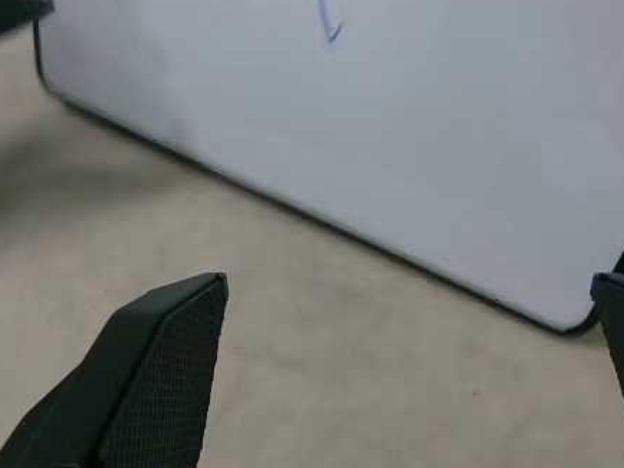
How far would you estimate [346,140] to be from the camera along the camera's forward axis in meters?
0.23

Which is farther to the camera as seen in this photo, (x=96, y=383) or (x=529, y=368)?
(x=529, y=368)

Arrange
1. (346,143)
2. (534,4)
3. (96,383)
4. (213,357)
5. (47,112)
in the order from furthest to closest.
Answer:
(47,112), (346,143), (534,4), (213,357), (96,383)

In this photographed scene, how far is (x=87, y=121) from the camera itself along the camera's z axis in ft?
1.04

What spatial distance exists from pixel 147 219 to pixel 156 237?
1.4 cm

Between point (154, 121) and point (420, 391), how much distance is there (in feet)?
0.60

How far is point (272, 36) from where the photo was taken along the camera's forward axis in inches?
9.12

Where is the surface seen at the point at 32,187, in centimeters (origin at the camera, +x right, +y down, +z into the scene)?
(-13.1, -2.2, 27.3)

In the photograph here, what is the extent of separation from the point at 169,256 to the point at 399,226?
9.8 cm

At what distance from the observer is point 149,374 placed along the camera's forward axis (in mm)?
70

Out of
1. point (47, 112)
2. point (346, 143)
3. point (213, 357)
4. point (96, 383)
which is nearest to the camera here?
point (96, 383)

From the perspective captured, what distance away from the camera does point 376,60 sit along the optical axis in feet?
0.69

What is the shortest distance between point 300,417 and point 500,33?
0.14 meters

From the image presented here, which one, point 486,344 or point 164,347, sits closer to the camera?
point 164,347

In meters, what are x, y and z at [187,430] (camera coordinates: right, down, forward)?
(-0.018, 0.029, 0.083)

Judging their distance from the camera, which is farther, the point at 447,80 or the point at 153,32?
the point at 153,32

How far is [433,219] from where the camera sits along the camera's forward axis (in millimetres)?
223

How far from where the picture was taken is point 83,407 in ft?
0.21

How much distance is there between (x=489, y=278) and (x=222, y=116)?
0.14 meters

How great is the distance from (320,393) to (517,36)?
138mm

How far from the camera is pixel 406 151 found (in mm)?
219

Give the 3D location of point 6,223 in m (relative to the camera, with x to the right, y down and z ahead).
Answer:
(-0.133, -0.005, 0.254)

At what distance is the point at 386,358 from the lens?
20.7 centimetres
